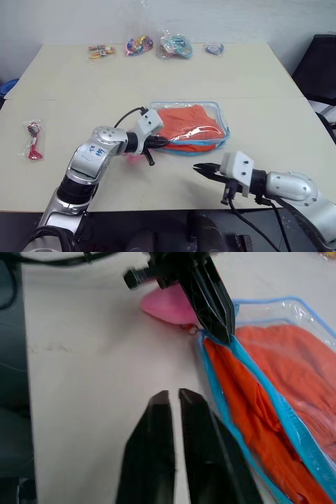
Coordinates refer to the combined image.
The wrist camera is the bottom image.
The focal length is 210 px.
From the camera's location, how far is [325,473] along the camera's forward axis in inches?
5.33

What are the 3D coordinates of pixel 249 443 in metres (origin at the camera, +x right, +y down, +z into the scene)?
(0.067, 0.051, 0.162)

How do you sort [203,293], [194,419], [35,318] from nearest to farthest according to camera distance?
[194,419]
[203,293]
[35,318]

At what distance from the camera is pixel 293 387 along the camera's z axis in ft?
0.631

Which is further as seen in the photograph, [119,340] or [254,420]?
[119,340]

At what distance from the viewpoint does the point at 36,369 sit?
0.180 metres

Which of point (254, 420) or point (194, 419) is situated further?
point (254, 420)

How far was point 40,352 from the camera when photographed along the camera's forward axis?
0.191 meters

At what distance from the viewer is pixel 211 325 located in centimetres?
17.8

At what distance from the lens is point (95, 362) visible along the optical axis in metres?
0.196

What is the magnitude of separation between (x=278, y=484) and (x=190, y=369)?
12.0 cm

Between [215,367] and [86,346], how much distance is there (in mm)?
127

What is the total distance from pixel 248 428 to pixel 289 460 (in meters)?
0.035

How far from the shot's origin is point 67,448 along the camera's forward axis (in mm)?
145

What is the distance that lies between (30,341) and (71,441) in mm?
111

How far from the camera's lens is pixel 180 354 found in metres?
0.220

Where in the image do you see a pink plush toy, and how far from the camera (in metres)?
(168, 307), 0.212 metres

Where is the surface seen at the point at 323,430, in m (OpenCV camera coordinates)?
(0.134, 0.044, 0.172)
